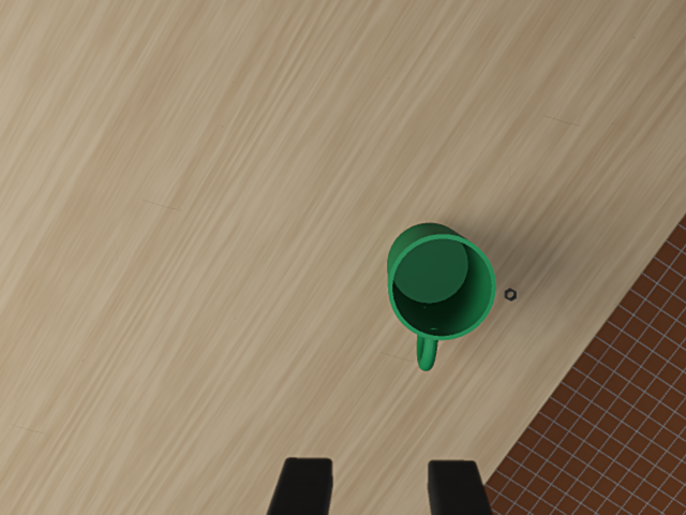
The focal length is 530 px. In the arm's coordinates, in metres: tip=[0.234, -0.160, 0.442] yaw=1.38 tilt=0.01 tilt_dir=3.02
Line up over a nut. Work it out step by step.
Nut: pixel (510, 298)
Going straight down, the gripper lands at: (383, 248)
Error right in the picture ≈ 0.110 m
Error up in the picture ≈ -0.042 m
Picture right, in the arm's axes = (cos(yaw), sin(yaw)) = (cos(1.38), sin(1.38)) = (0.190, 0.982)
Picture up, in the arm's axes = (-sin(yaw), cos(yaw)) = (-0.982, 0.190)
Move = error right · picture right + error up · picture up = 0.110 · (0.190, 0.982) + (-0.042) · (-0.982, 0.190) = (0.062, 0.100) m
Goal = tip + move = (0.234, -0.160) + (0.062, 0.100) = (0.296, -0.060) m
Length of the move = √(0.062² + 0.100²) = 0.118 m
Lined up to begin with (within 0.02 m)? 0.118 ≥ 0.02, so no
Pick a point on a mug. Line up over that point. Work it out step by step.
Mug: pixel (438, 285)
Going straight down, the gripper lands at: (383, 248)
Error right in the picture ≈ 0.048 m
Error up in the picture ≈ -0.031 m
Picture right, in the arm's axes = (cos(yaw), sin(yaw)) = (cos(1.38), sin(1.38)) = (0.190, 0.982)
Picture up, in the arm's axes = (-sin(yaw), cos(yaw)) = (-0.982, 0.190)
Move = error right · picture right + error up · picture up = 0.048 · (0.190, 0.982) + (-0.031) · (-0.982, 0.190) = (0.040, 0.041) m
Goal = tip + move = (0.234, -0.160) + (0.040, 0.041) = (0.274, -0.119) m
Length of the move = √(0.040² + 0.041²) = 0.057 m
Lined up to begin with (within 0.02 m)? 0.057 ≥ 0.02, so no
